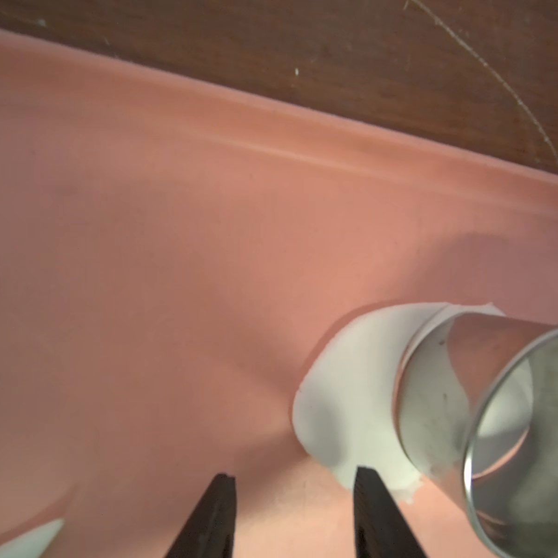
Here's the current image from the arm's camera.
**Question:** distance camera the salmon-pink tray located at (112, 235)
Roughly is fine. Say it as you would aloud.
**Answer:** nine centimetres

**Question:** Say whether I should move up or down, in my camera's view, to point at the salmon-pink tray.
**Answer:** up

**Question:** To grab the salmon-pink tray, do I steer left or right?
**Answer:** left

